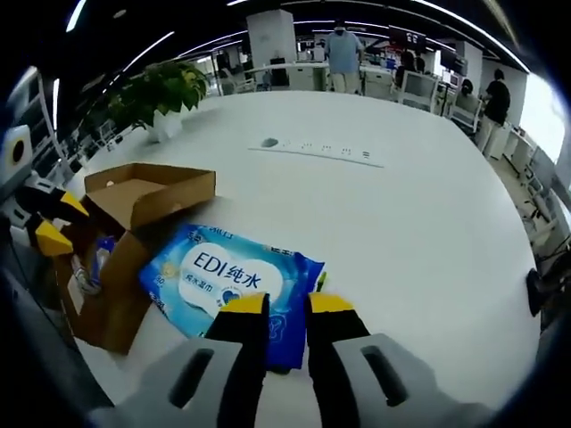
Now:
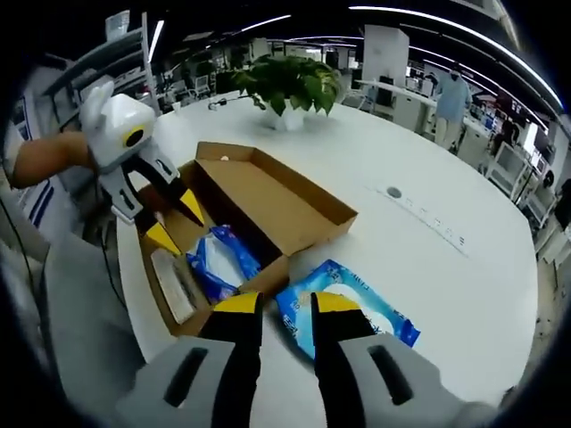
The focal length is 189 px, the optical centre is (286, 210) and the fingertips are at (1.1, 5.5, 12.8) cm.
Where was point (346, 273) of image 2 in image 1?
[205, 230]
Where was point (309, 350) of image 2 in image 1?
[180, 324]
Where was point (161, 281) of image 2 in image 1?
[72, 298]
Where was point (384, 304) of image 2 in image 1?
[256, 246]
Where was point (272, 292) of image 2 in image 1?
[134, 274]
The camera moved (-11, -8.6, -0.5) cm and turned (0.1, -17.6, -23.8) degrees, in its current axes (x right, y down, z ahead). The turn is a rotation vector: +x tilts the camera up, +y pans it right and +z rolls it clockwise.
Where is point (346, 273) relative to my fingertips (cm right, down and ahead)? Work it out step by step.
In image 1: (205, 230)
Lens distortion: too large to triangulate
Estimated depth ≈ 22.9 cm
Right of the camera ≈ 7.9 cm
Down from the camera ≈ 8.3 cm
Offset = (right, down, depth) − fingertips = (7.9, 8.3, 22.9) − (1.1, 5.5, 12.8) = (6.8, 2.8, 10.1) cm
If I closed now, would that point be between the fingertips? no
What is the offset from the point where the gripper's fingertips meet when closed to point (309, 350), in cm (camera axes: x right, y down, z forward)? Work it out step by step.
In image 1: (180, 324)
Lens distortion: too large to triangulate
Estimated depth ≈ 15.8 cm
Right of the camera ≈ 2.4 cm
Down from the camera ≈ 14.9 cm
Offset = (right, down, depth) − fingertips = (2.4, 14.9, 15.8) − (1.1, 5.5, 12.8) = (1.3, 9.4, 3.0) cm
If I closed now, would that point be between the fingertips? no
